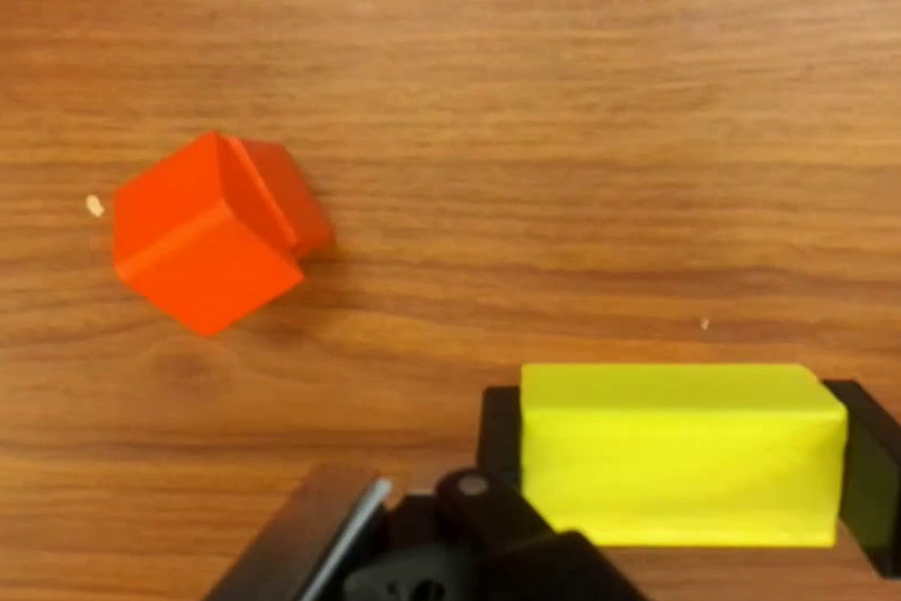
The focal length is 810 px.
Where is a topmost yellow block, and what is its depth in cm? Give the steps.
Pixel: (684, 480)
Opposite edges: (683, 547), (684, 365)
Apparent span = √((684 − 683)² + (547 − 365)²) = 182 px
Actual span ≈ 3.8 cm
Depth = focal length × actual span / apparent span = 810 × 3.8 / 182 = 16.9 cm
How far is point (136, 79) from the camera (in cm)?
22.0
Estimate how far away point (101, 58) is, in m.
0.219
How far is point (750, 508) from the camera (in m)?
0.158
